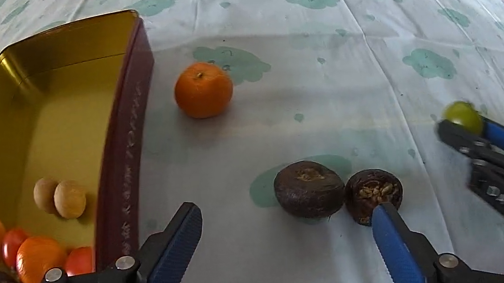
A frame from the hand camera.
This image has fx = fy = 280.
**Let's figure out how wide the dark wrinkled fruit at (308, 189) is.**
39 millimetres

**Given the orange at (204, 89) and the red tomato at (80, 262), return the one farther from the camera.**
The orange

